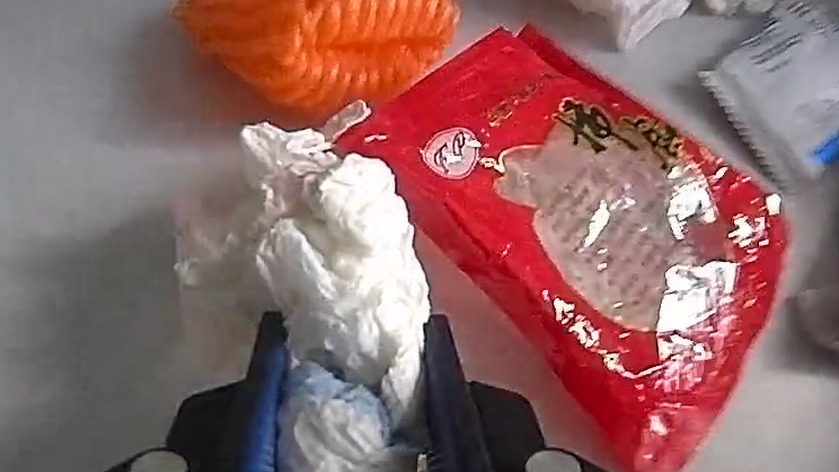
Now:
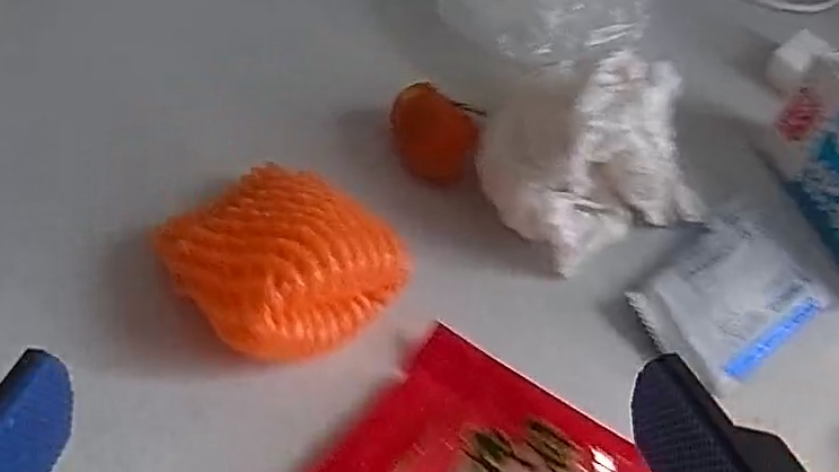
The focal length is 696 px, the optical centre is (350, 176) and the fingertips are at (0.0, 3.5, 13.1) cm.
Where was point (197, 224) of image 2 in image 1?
out of view
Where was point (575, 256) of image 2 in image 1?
[636, 25]
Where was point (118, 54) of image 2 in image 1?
out of view
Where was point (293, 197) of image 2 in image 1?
out of view
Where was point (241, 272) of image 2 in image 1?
[269, 2]
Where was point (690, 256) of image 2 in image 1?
[759, 43]
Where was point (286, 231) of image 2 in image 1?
out of view
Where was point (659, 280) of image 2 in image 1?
[729, 61]
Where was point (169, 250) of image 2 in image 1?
[194, 8]
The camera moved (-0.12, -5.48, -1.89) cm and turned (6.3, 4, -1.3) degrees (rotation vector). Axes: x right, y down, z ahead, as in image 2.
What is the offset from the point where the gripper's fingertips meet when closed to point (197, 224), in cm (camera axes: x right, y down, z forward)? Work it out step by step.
In image 1: out of view, so can't triangulate
Depth ≈ 22.9 cm
Right of the camera = (x - centre x) · depth / focal length = (197 - 350) · 22.9 / 696 = -5.0 cm
Down from the camera = (y - centre y) · depth / focal length = (224 - 176) · 22.9 / 696 = 1.6 cm
Offset = (right, down, depth) - fingertips = (-5.0, 1.6, 22.9) - (0.0, 3.5, 13.1) = (-5.0, -1.9, 9.8) cm
Is that point where the fingertips would close? no
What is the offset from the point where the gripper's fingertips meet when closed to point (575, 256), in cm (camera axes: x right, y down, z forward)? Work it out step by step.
In image 1: (636, 25)
Lens distortion: too large to triangulate
Depth ≈ 25.4 cm
Right of the camera ≈ 8.6 cm
Down from the camera ≈ 3.1 cm
Offset = (right, down, depth) - fingertips = (8.6, 3.1, 25.4) - (0.0, 3.5, 13.1) = (8.6, -0.4, 12.3) cm
Is that point where the fingertips would close? no
